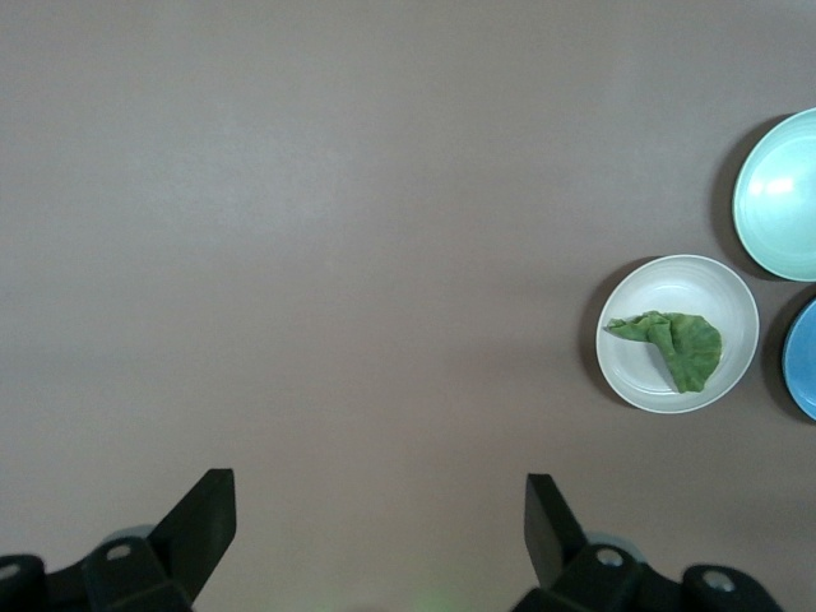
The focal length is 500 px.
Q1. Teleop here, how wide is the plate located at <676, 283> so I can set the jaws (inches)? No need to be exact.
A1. roughly 8 in

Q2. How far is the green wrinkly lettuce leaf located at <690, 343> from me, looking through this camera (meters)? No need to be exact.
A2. That's 0.60 m.

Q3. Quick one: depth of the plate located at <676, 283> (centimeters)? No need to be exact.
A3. Depth: 60 cm.

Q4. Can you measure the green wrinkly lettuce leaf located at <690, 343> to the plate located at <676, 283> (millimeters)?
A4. They're about 75 mm apart.

